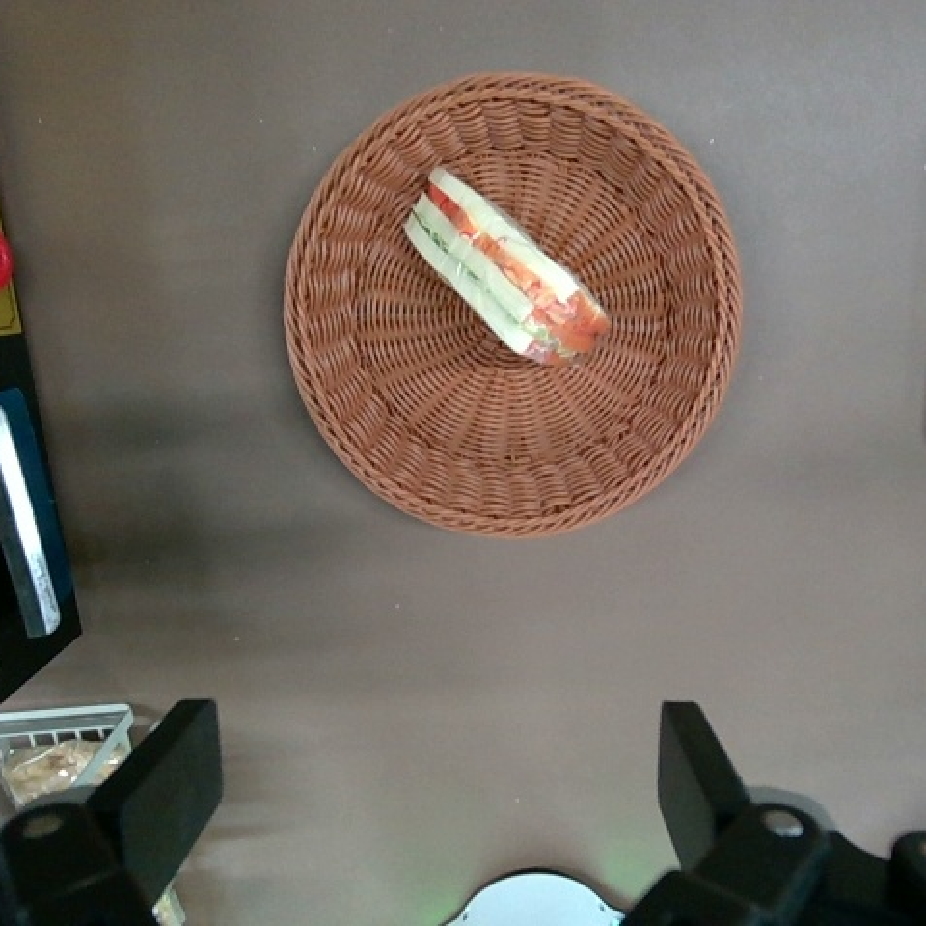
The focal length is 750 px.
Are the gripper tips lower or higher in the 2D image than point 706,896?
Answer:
higher
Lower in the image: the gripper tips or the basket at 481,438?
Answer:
the gripper tips
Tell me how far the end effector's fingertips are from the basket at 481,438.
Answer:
roughly 0.390 m
